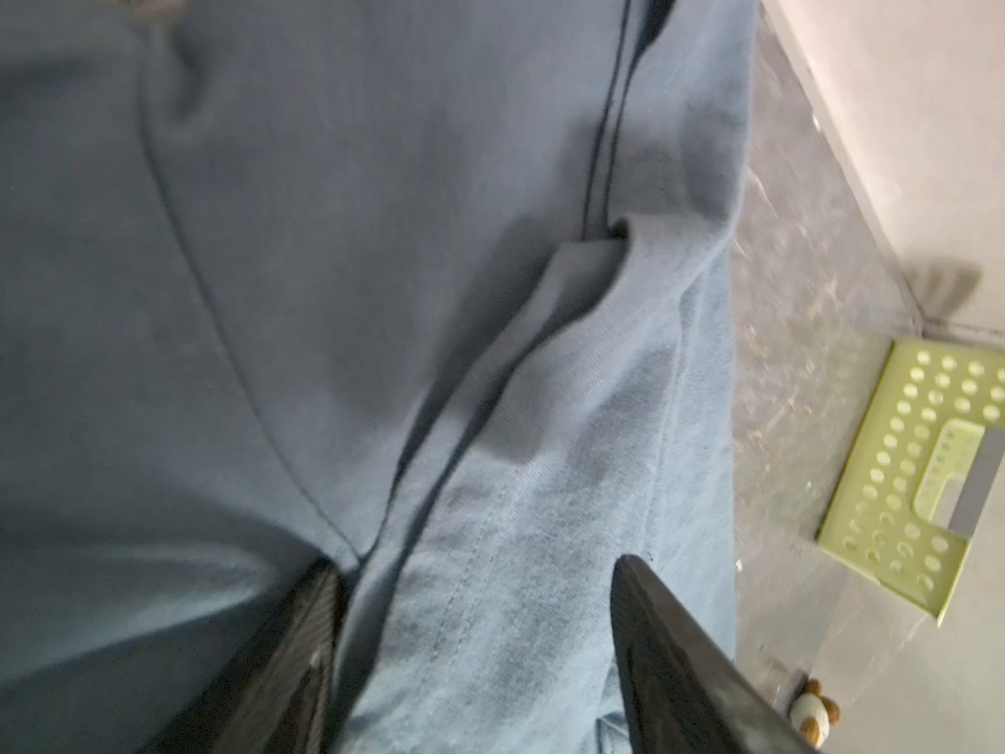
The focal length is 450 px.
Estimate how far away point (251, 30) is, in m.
0.068
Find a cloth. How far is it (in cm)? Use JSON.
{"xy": [283, 275], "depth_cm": 7.8}
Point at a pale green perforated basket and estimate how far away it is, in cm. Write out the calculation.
Position in the image: (948, 392)
Edges: (878, 582), (967, 347)
Size in the image = sqrt((967 - 878)**2 + (582 - 347)**2) = 251 px
Actual size ~ 19.3 cm
Depth = focal length * actual size / size in the image = 450 * 19.3 / 251 = 34.6 cm
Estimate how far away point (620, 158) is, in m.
0.112
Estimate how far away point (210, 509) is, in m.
0.078
